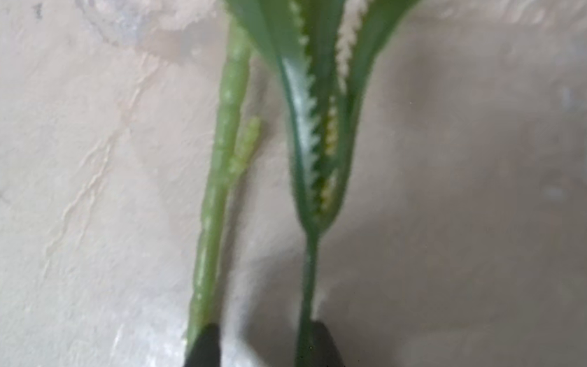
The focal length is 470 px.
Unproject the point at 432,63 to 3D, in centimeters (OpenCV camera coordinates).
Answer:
(2.8, -2.3, 9.5)

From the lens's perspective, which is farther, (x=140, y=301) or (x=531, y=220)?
(x=140, y=301)

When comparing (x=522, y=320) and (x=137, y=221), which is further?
(x=137, y=221)

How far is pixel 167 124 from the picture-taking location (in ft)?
0.38

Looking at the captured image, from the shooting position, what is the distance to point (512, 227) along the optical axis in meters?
0.10

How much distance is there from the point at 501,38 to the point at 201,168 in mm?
70

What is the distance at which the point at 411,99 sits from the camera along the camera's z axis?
0.320ft

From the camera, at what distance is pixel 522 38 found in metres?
0.09

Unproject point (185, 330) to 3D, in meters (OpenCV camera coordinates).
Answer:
(-0.026, 0.031, 0.119)

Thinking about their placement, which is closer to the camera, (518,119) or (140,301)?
(518,119)

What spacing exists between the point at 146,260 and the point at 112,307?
16 mm

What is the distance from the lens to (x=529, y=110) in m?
0.09

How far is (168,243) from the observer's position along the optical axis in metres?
0.12

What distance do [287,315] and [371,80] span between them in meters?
0.05

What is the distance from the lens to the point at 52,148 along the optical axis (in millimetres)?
127

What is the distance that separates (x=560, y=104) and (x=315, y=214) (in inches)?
1.99

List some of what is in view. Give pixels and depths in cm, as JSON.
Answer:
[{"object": "thin dark stem", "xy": [306, 277], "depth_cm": 9.8}]

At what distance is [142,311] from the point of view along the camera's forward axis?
0.403 ft
